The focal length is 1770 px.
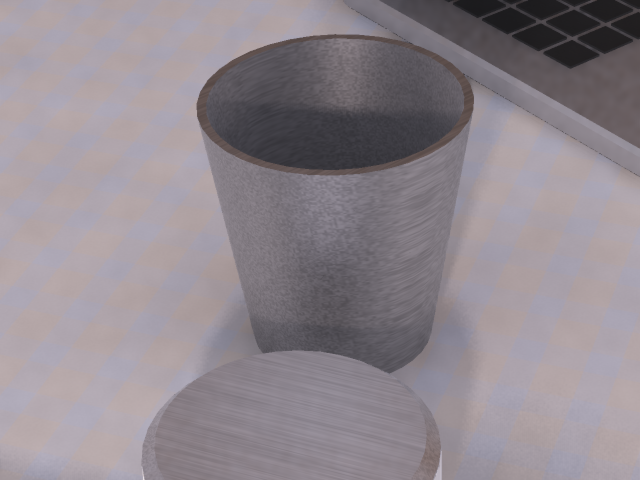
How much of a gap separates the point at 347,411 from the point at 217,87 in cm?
11.8

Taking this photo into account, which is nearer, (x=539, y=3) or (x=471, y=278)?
(x=471, y=278)

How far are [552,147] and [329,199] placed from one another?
0.624 ft

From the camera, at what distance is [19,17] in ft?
2.601

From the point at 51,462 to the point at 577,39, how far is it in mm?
305

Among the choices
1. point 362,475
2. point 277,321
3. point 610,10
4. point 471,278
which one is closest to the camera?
point 362,475

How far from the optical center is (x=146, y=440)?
50.6cm

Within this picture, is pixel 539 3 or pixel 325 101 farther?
pixel 539 3

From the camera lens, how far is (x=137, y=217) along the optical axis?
2.159 ft

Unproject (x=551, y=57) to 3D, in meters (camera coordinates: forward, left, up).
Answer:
(0.721, -0.094, 0.074)

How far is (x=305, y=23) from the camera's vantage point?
2.555ft

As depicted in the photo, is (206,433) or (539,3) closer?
(206,433)

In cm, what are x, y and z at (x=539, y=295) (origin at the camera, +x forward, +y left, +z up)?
(61.0, -7.5, -1.9)

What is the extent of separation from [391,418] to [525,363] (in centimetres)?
8.8

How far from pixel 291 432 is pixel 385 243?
6.9cm

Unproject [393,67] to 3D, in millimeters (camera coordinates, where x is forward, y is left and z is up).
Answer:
(581, -24, 56)

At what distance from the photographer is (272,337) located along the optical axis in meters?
0.574

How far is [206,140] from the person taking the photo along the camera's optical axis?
0.539m

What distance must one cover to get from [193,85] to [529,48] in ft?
0.458

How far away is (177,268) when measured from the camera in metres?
0.630

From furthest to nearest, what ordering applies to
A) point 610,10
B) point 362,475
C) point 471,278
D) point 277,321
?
1. point 610,10
2. point 471,278
3. point 277,321
4. point 362,475

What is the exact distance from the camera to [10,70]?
75.3cm

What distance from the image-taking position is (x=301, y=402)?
0.513 meters
